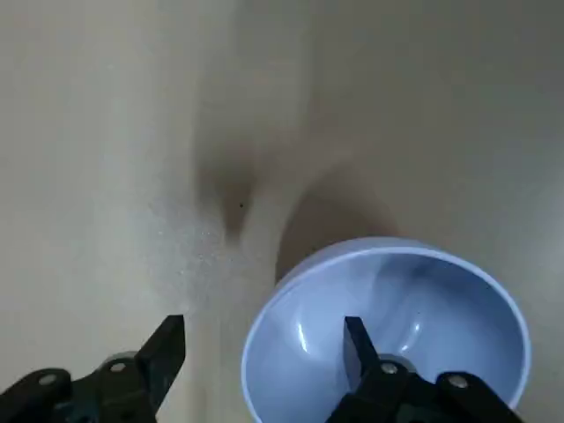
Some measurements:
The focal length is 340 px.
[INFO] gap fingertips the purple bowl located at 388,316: 90 mm.
